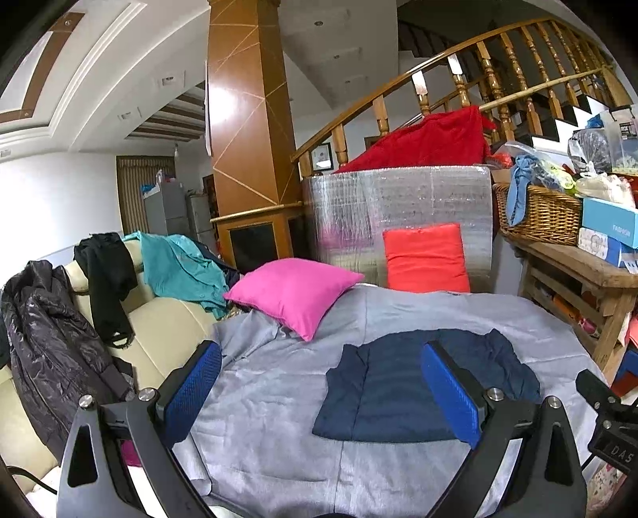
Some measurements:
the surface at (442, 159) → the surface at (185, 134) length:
166.6 in
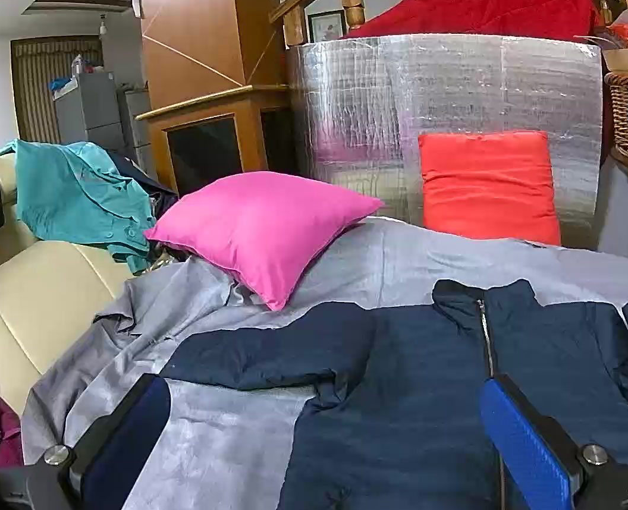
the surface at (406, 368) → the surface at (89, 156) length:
34.2 in
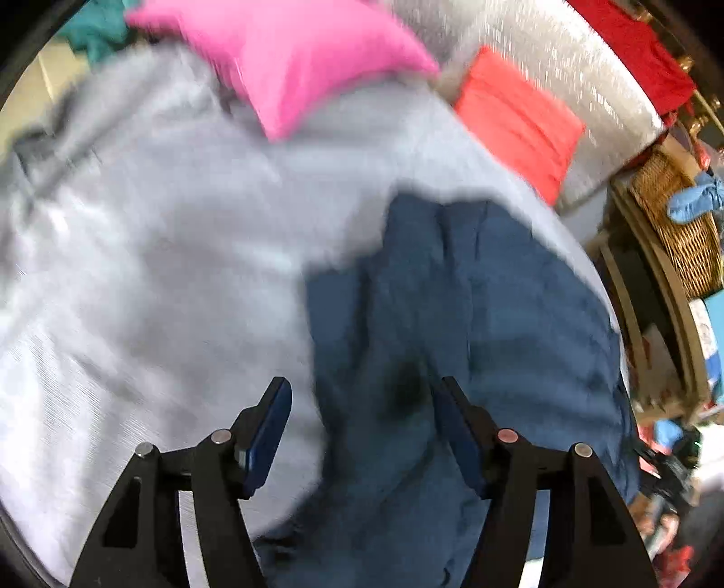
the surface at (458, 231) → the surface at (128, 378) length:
9.3 in
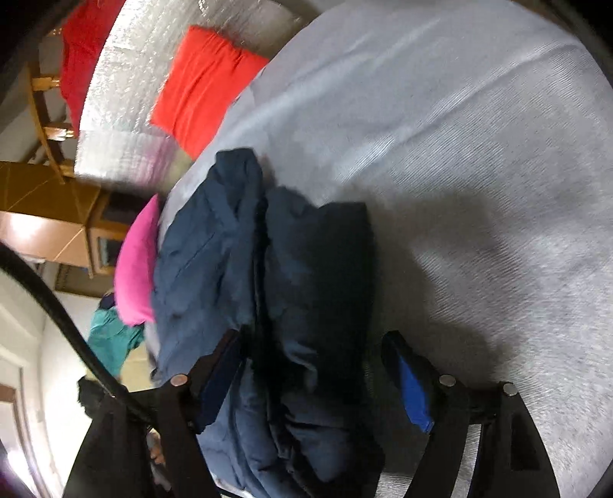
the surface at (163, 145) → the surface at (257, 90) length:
23.9 in
